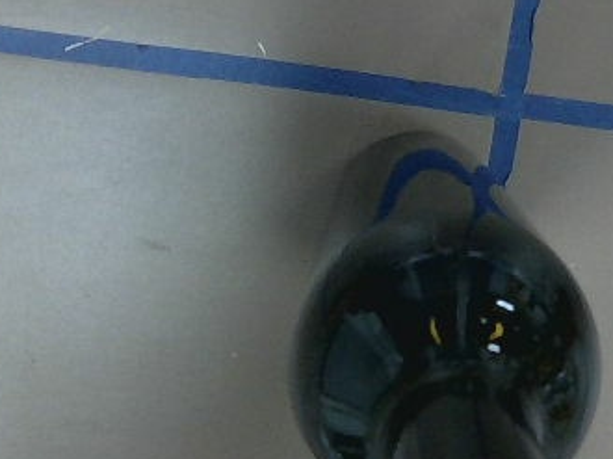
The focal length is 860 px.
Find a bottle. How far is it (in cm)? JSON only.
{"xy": [448, 363], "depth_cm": 16.6}
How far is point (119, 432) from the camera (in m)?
0.359
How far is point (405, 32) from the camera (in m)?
0.329
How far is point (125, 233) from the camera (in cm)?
34.0
